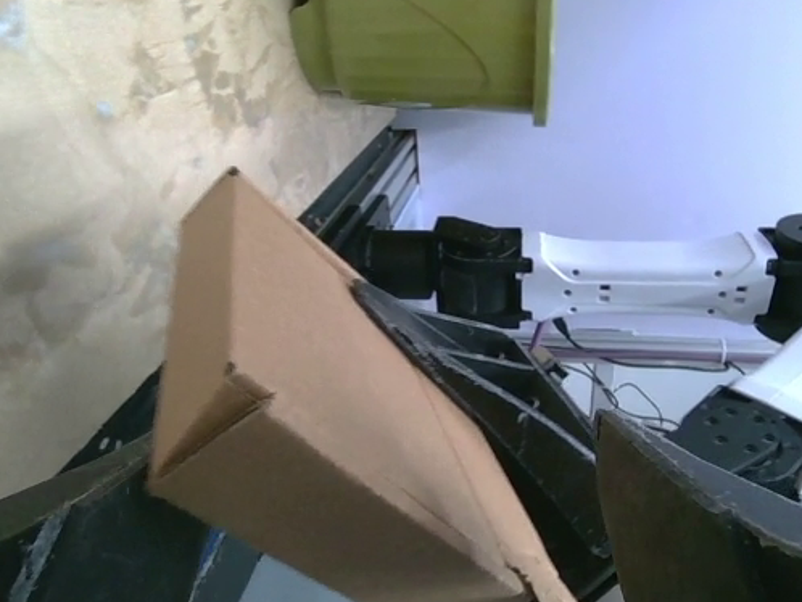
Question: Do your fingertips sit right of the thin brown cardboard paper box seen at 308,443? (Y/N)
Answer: Y.

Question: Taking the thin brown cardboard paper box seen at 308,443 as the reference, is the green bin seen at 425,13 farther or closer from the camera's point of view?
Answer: Farther.

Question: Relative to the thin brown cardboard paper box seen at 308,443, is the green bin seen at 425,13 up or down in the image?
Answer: Up.

